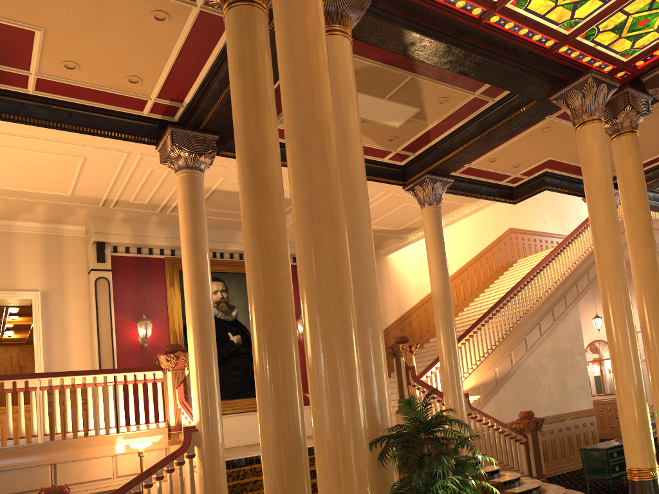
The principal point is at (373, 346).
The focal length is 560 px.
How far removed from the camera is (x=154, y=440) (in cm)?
705

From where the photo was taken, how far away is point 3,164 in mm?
8437

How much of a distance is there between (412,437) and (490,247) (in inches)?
596

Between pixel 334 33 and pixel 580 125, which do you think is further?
pixel 580 125

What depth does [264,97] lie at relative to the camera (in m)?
4.39

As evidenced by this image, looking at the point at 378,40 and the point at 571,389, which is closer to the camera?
the point at 378,40

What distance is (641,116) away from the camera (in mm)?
7694

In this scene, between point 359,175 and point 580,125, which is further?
point 580,125

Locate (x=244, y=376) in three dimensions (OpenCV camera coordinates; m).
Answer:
(-2.88, 0.67, 12.50)

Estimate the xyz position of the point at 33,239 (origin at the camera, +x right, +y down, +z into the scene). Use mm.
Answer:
(-6570, -2058, 10750)

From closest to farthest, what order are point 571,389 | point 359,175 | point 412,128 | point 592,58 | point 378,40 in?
point 359,175, point 378,40, point 592,58, point 412,128, point 571,389

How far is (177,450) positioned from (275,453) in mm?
3268

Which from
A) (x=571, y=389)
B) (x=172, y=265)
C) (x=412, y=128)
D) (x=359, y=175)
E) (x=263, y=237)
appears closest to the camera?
(x=263, y=237)

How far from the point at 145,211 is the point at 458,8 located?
7297mm

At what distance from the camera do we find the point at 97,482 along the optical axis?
7.40 meters

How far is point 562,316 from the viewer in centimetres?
1367

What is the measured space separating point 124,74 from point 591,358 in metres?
17.0

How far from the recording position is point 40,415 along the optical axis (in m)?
10.4

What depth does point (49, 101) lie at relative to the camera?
675cm

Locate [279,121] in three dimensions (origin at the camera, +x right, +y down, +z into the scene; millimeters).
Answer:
(-1377, -3190, 7937)

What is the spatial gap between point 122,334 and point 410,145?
6.68m

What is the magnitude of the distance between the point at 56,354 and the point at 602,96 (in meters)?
10.2

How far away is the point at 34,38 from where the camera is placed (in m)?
5.73
